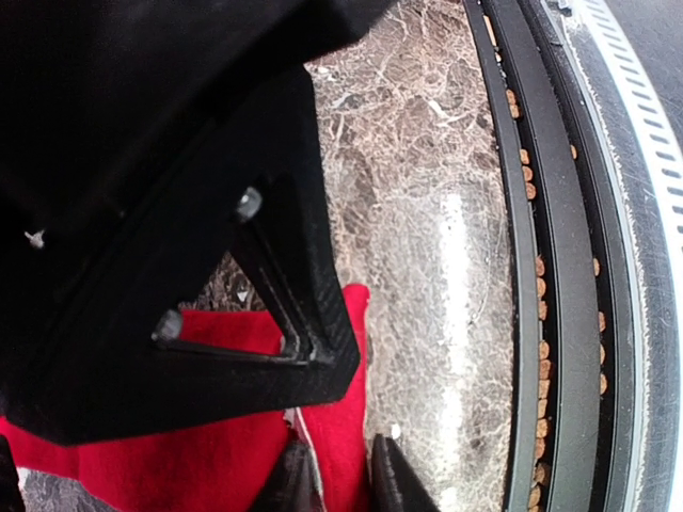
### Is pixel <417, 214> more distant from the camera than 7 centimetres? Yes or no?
Yes.

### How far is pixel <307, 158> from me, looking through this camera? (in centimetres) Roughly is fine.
6

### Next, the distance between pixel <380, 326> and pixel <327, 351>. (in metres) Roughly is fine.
0.04

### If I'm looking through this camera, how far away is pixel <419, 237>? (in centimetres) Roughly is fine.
13

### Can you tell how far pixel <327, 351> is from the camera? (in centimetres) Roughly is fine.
9

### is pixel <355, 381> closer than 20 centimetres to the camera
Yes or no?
Yes.

